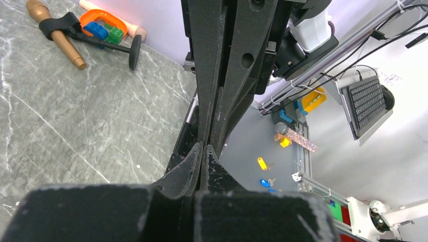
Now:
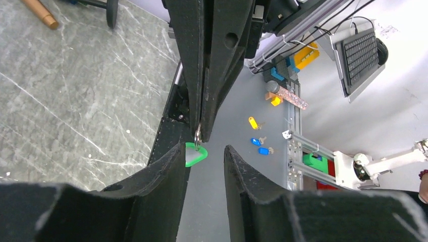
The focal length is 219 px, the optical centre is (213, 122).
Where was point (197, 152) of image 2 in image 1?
moved
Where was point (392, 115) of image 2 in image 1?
[407, 161]
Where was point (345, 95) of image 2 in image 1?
[355, 137]
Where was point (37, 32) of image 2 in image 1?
[67, 72]
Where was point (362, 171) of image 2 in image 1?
[380, 220]
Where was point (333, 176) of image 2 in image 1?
[348, 224]
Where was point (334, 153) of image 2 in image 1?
[348, 199]
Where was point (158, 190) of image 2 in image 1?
on the gripper
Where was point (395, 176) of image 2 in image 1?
[417, 228]
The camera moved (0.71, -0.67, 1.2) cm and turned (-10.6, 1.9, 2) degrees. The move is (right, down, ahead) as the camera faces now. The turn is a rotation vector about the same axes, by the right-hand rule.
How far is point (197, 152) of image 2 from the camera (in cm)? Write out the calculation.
Match in image 1: it moved, so can't triangulate
Depth ~ 17.5 cm
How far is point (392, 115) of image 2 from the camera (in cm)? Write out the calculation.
Match in image 1: (407, 161)
Lens distortion: small
Without the rotation = (407, 161) rotated by (10.6, -1.9, -2) degrees = (393, 113)
Disparity in y = 113 - 115 = -2 px, too small to triangulate
Depth ~ 137.1 cm
